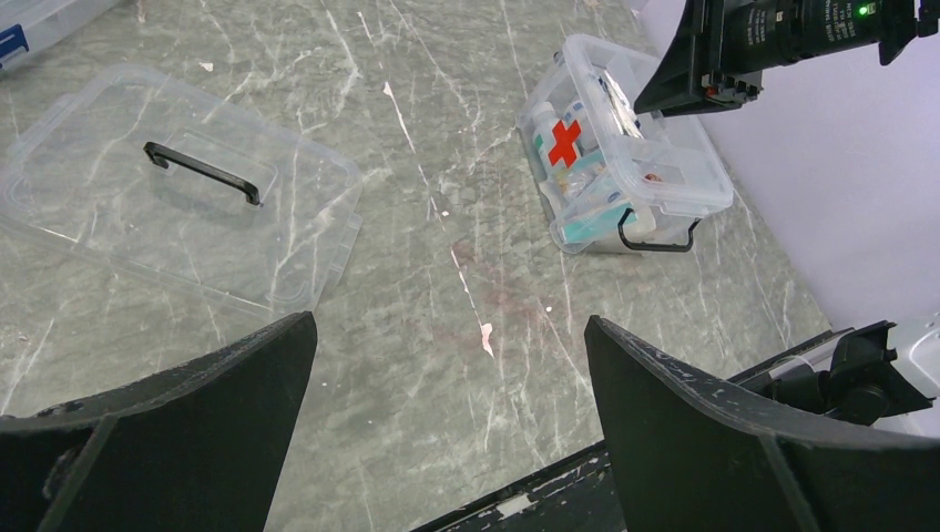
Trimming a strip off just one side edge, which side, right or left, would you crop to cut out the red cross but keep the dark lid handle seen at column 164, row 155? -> right
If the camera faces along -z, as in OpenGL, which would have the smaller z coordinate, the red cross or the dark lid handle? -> the red cross
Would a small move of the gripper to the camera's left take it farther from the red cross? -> yes
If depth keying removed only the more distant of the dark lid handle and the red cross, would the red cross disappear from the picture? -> yes
